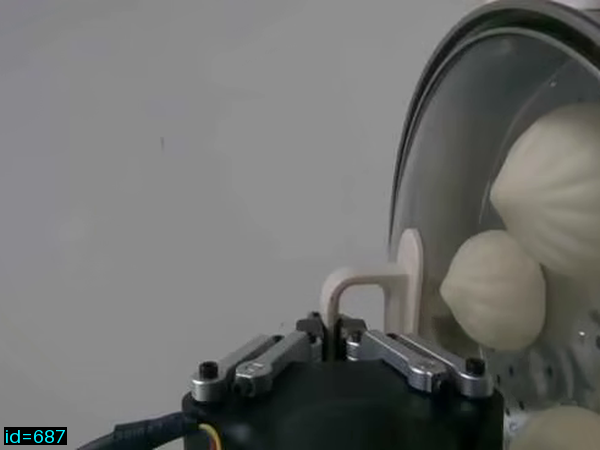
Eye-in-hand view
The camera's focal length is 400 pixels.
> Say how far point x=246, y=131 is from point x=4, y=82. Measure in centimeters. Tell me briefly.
I'd say 28.0 cm.
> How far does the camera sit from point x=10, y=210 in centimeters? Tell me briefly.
Close to 48.0 cm.
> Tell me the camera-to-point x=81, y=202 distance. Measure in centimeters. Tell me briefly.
That's 48.0 cm.
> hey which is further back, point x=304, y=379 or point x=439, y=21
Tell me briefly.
Point x=439, y=21 lies farther out.
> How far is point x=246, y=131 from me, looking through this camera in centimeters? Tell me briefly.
It's 46.9 cm away.
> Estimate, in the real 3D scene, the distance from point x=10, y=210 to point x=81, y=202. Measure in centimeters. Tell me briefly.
~8.5 cm
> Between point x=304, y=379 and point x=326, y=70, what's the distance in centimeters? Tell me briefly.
Looks like 37.8 cm.
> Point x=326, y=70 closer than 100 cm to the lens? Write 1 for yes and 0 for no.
1
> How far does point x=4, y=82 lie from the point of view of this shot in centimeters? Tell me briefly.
46.1 cm or so.
